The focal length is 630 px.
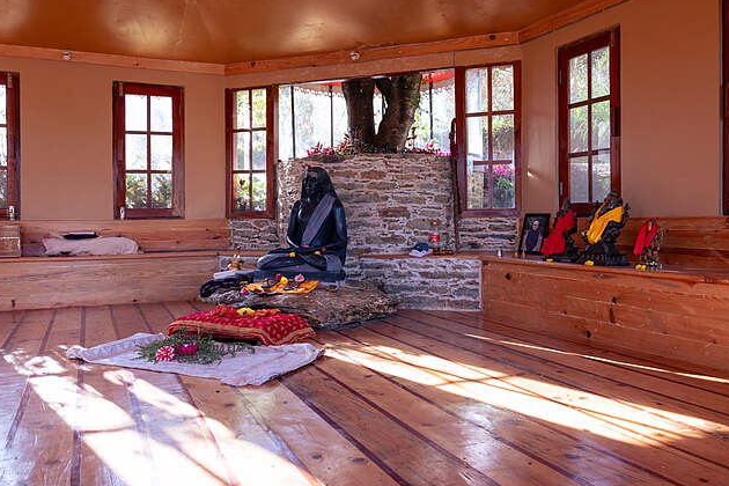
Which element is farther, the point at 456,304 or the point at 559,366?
the point at 456,304

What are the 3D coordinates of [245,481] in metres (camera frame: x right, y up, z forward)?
(-0.49, -0.98, 2.63)

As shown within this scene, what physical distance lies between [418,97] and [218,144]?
295cm

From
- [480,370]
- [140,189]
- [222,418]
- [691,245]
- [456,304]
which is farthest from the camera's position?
[140,189]

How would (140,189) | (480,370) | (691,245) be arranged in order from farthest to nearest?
(140,189) → (691,245) → (480,370)

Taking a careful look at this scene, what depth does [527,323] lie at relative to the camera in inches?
249

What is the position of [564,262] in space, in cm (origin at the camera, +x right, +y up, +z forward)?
(189, -18, 601)

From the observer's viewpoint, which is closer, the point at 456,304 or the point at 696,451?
the point at 696,451

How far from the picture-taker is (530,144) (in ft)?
23.9

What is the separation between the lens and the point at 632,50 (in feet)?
19.7

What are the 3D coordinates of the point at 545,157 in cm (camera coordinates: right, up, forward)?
(202, 95, 706)

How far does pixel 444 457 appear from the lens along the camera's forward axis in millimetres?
2896

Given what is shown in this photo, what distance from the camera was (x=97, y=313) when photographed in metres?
7.17

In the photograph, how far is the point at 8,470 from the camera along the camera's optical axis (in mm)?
2728

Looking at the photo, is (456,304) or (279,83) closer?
(456,304)

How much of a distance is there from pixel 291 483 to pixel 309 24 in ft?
20.2

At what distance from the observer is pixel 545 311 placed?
6.02 meters

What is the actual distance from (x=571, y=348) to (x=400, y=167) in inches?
132

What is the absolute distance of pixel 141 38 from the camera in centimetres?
797

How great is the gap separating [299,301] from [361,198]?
2076mm

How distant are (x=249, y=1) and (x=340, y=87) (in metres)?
4.43

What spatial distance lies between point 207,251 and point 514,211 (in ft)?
13.0

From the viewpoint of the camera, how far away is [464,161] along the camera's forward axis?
7.70 metres
